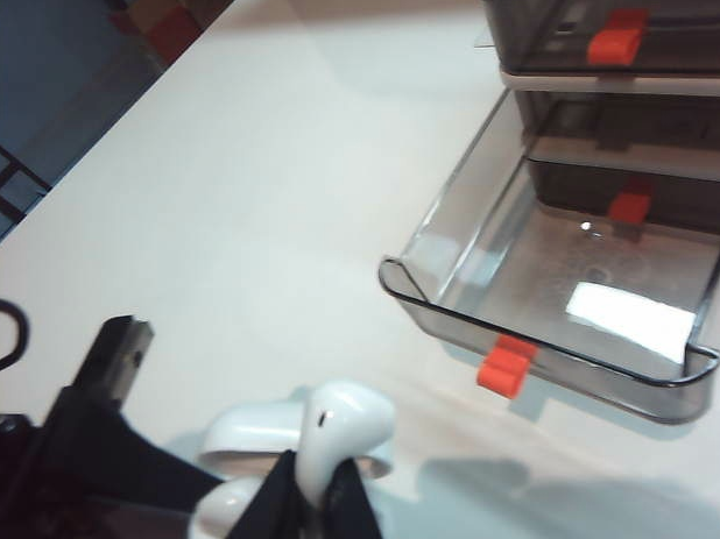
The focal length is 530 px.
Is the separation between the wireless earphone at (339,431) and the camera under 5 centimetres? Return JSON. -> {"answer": false}
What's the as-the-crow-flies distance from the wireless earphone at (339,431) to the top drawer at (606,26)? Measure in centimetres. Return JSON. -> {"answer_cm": 19.9}
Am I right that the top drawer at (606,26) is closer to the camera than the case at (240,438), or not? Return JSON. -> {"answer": false}
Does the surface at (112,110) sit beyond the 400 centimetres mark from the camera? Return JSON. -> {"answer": false}
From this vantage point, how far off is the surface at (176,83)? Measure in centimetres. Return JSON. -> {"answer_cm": 74.6}
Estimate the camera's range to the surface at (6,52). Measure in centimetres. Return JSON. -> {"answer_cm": 246.4}
